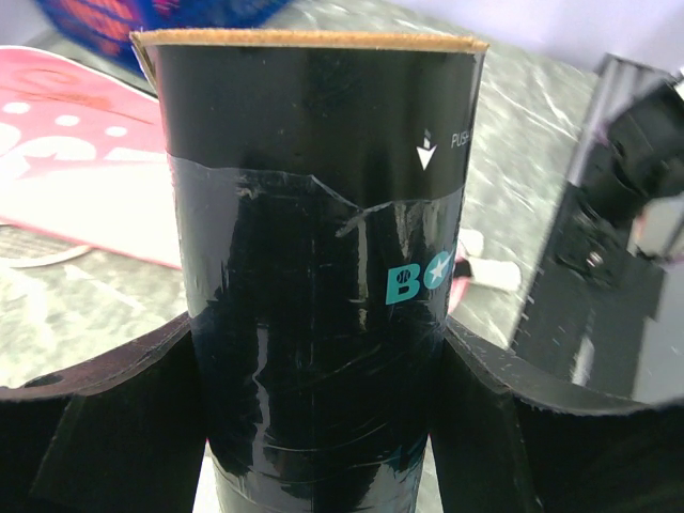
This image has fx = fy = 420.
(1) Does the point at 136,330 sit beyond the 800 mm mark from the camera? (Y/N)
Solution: N
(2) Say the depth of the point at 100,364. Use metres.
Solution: about 0.086 m
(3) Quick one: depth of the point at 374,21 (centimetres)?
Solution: about 64.4 cm
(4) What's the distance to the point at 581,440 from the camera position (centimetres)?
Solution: about 4.8 cm
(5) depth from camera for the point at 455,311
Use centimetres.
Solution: about 42.1 cm
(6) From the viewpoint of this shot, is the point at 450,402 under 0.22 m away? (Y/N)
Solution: Y
